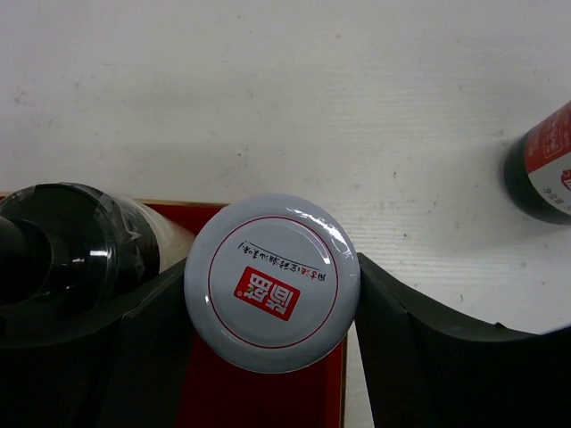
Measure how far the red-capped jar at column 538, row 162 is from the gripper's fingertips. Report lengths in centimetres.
approx. 15.4 centimetres
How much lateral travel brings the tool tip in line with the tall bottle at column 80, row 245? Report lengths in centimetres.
5.9 centimetres left
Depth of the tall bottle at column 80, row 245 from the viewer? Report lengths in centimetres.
approx. 10.8 centimetres
